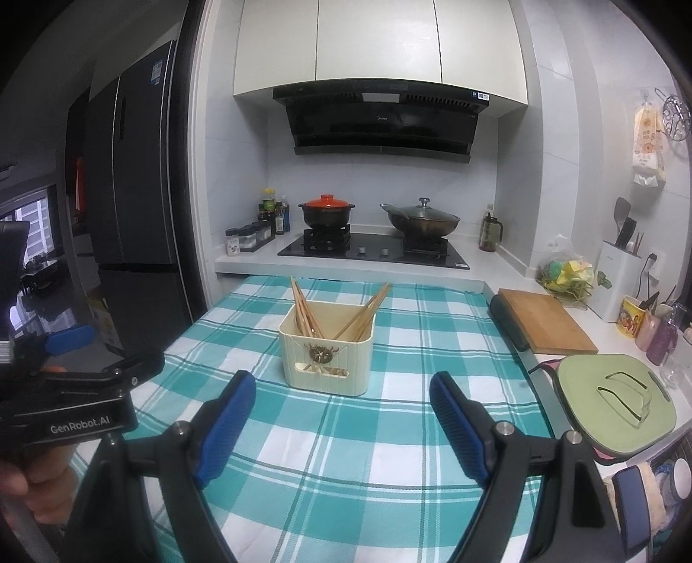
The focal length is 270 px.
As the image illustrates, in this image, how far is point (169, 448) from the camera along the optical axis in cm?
6.2

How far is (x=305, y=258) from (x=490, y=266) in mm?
738

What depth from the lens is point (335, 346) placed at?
0.415 m

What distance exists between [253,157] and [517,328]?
4.299 feet

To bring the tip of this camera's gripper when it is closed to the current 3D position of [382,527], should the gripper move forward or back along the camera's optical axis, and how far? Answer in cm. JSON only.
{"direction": "forward", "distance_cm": 11.2}

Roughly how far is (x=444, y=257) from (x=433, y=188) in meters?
0.459

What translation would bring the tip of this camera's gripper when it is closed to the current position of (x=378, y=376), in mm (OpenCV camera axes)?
(72, 116, 380)

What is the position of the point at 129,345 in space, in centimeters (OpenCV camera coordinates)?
(-139.4, 30.0, 132.2)

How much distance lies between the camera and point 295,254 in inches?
39.71

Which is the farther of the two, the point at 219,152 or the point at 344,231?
the point at 344,231

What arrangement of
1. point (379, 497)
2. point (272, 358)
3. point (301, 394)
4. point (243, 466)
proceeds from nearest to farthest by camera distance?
point (379, 497) < point (243, 466) < point (301, 394) < point (272, 358)

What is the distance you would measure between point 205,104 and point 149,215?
515 mm

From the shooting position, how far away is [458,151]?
1040 mm

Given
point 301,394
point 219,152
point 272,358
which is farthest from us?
point 219,152

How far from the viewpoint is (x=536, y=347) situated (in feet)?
1.453

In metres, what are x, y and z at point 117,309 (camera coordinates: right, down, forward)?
(-1.362, 0.056, 1.192)

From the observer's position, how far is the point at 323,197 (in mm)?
1099

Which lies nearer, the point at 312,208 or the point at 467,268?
the point at 467,268

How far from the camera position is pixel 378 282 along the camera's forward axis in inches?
35.19

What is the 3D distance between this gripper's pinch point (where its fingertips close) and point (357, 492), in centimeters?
27.9

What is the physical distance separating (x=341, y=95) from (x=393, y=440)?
116.0 centimetres

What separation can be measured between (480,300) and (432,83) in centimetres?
83.7

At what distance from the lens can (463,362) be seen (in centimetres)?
53.4

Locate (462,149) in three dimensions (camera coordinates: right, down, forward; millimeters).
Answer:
(581, -717, 1029)

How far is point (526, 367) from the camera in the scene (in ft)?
1.548

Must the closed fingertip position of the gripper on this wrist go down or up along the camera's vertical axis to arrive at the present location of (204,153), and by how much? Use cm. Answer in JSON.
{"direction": "up", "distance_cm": 57.5}

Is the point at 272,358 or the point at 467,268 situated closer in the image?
the point at 272,358
